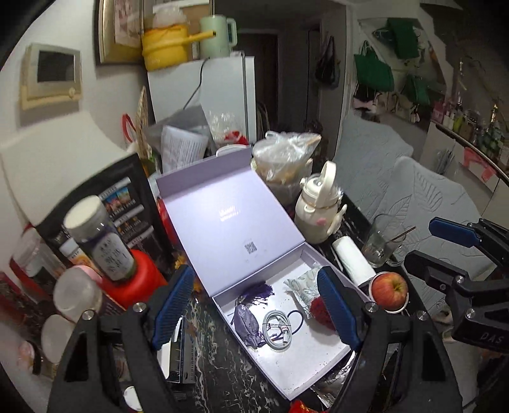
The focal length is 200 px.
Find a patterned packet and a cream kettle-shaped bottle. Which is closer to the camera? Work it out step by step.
Patterned packet: at (302, 284), depth ~ 33.3 cm
Cream kettle-shaped bottle: at (318, 210), depth ~ 38.8 cm
Comparison: 33.3 < 38.8
Answer: patterned packet
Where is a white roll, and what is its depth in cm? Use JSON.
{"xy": [352, 260], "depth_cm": 39.0}
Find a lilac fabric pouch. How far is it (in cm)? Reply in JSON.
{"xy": [246, 324], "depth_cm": 27.6}
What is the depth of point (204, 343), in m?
0.294
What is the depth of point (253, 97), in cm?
84.0
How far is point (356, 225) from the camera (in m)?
0.509
